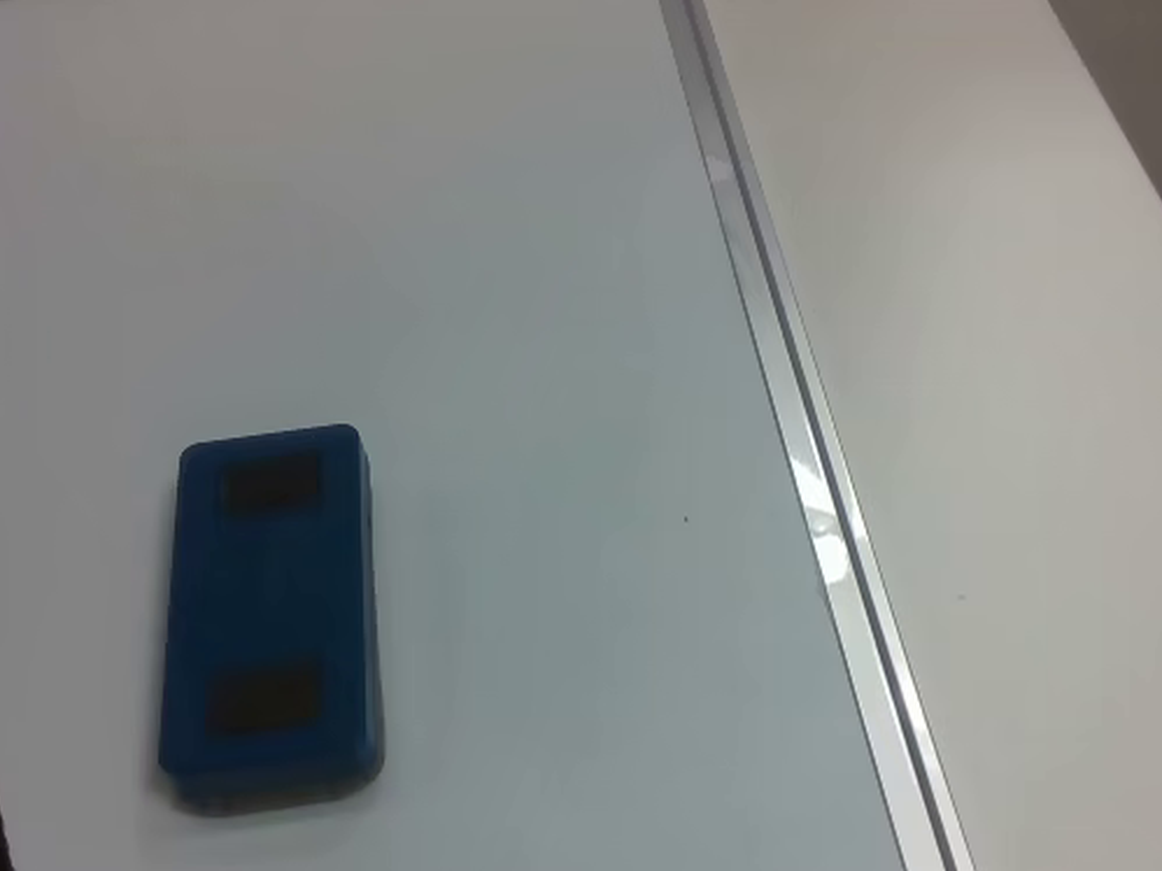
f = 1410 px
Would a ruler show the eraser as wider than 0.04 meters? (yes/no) Yes
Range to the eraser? Around 0.378 meters
